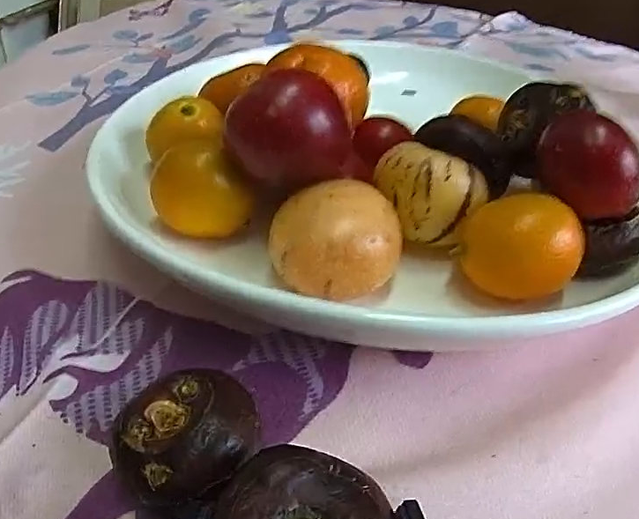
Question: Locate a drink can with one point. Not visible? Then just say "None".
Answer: None

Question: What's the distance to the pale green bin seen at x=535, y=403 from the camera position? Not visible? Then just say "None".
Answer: None

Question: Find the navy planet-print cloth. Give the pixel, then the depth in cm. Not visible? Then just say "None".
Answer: None

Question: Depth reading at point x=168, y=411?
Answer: 12.7 cm

